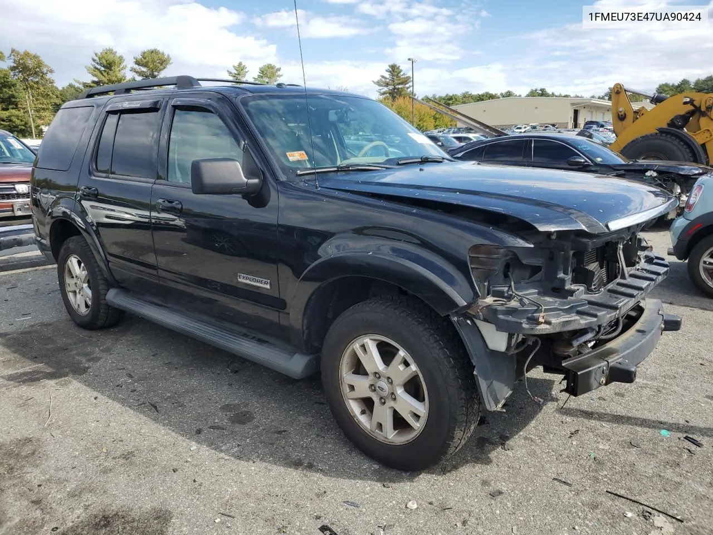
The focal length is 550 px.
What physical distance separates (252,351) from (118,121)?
2.32 meters

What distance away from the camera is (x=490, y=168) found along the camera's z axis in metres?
3.57

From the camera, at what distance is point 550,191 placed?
8.98 ft

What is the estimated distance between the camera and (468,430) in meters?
2.65

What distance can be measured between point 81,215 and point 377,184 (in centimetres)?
292

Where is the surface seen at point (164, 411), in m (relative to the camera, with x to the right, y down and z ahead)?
(-1.24, 0.93, 3.55)

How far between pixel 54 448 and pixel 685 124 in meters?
13.1

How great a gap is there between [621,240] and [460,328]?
1.09m

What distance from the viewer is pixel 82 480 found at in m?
2.84

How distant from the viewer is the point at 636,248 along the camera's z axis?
3209mm

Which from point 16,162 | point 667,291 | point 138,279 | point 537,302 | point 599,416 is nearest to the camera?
point 537,302

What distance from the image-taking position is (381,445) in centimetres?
284

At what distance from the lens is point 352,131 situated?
3752 mm

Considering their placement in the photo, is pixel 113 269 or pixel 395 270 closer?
pixel 395 270

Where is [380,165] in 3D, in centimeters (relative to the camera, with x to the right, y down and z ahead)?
(16, -66, 352)

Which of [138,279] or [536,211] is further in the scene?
[138,279]

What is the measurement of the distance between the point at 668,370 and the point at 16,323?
5.74 m

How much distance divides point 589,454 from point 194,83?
11.8 ft

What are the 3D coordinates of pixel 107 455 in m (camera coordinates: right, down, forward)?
(-1.39, 1.05, 3.07)

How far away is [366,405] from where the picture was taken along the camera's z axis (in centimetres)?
298

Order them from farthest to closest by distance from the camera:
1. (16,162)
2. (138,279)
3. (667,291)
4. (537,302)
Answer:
(16,162) > (667,291) > (138,279) > (537,302)

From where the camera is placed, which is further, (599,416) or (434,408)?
(599,416)

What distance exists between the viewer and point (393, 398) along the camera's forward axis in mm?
2760
